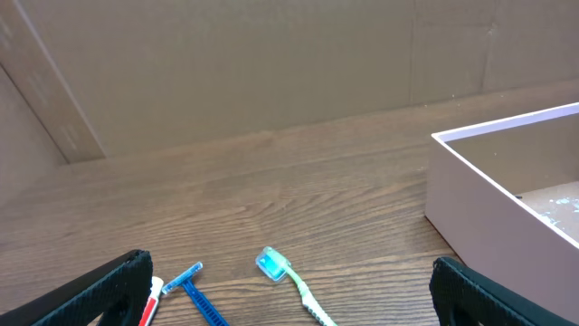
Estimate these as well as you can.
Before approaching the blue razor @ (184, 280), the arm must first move 0.107 m left and 0.163 m down.
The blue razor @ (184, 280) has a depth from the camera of 0.295 m.
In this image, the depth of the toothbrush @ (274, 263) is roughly 0.295 m.
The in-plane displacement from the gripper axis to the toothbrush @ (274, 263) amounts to 0.015 m left and 0.148 m down.
